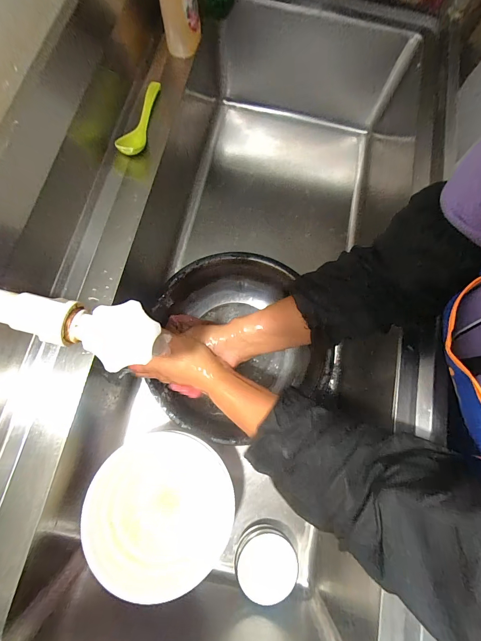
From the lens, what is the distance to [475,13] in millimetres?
1578

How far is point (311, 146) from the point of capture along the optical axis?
79.6cm

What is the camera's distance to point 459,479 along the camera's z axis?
0.737 feet

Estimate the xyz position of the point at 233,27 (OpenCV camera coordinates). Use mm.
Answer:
(-15, -640, 642)

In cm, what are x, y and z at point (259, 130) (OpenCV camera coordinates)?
(5.1, -51.1, 79.0)

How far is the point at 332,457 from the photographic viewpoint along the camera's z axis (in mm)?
270

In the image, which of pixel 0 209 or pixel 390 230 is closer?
pixel 390 230

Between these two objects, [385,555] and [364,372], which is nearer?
[385,555]

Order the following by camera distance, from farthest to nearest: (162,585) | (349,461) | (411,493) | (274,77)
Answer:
(274,77)
(162,585)
(349,461)
(411,493)

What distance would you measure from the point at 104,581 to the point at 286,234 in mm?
701

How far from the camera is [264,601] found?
46.8 centimetres

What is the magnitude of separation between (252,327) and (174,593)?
0.36m

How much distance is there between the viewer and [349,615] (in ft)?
1.65

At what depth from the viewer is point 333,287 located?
13.92 inches

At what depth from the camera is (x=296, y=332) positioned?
0.37 m

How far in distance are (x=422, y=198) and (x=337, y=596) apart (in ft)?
2.15

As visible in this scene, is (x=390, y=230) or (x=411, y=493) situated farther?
(x=390, y=230)

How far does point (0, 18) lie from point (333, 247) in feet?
2.12

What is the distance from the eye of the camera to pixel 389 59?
0.78m

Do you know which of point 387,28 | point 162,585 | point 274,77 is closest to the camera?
point 162,585

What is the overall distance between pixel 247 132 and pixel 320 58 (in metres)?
0.26

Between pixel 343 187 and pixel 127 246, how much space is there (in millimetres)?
703

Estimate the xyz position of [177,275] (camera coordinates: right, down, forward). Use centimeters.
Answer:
(-11.9, -8.4, 55.1)
